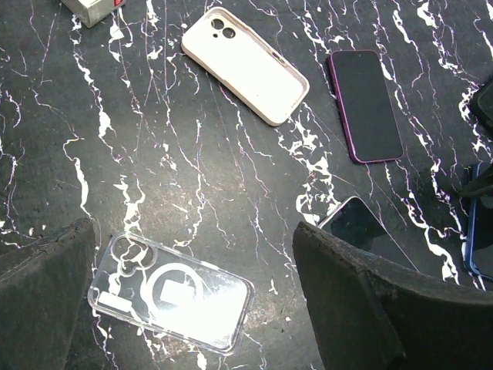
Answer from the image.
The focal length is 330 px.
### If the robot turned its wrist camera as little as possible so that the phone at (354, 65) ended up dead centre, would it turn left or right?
Right.

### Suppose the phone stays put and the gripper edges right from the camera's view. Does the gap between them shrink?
Yes.

